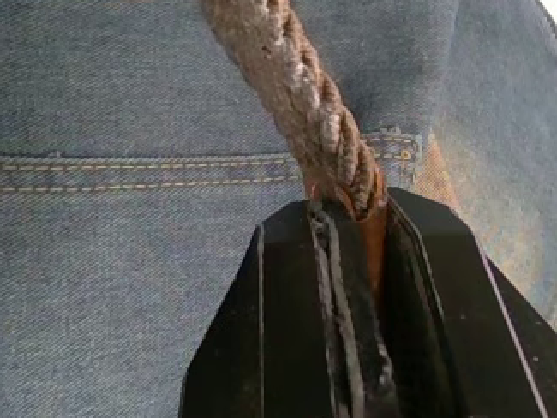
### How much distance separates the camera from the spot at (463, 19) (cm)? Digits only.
29.9

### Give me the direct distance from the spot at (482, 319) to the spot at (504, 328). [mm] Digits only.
2

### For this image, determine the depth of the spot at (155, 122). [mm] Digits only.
206

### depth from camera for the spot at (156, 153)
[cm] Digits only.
20.5

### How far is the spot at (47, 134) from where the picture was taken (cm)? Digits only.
18.6

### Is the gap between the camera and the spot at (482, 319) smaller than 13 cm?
Yes

